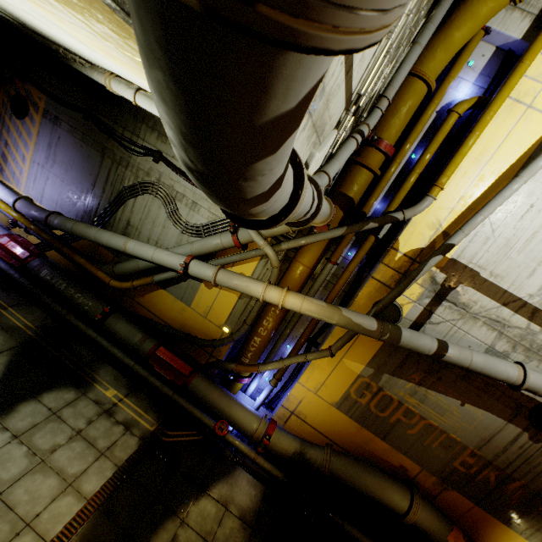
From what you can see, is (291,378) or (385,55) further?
(291,378)

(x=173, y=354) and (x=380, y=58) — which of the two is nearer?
(x=380, y=58)

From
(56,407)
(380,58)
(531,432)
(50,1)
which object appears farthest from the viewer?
(531,432)

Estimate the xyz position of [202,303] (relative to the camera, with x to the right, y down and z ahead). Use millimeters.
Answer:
(-2282, 1091, 9070)

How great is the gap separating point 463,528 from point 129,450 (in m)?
9.70

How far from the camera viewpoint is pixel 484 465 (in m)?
7.51

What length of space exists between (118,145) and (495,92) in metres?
10.6

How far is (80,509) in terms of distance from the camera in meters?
5.11

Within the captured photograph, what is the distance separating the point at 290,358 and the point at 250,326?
1551mm

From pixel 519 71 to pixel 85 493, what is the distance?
484 inches

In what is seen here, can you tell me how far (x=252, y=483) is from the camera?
7.14 meters

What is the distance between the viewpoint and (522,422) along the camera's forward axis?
7082mm

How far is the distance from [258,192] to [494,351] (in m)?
8.55

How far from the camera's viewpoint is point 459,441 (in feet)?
24.9

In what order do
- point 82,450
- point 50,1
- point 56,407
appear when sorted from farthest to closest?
point 56,407 > point 82,450 > point 50,1

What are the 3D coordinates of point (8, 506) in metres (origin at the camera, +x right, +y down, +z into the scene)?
(-4.56, 4.09, 4.71)

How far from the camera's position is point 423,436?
783 centimetres

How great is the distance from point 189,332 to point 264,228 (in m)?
8.40

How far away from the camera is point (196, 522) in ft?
19.1

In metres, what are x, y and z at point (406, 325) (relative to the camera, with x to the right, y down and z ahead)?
(3.74, 1.50, 7.45)

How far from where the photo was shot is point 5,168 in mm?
10422

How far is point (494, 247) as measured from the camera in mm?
6609
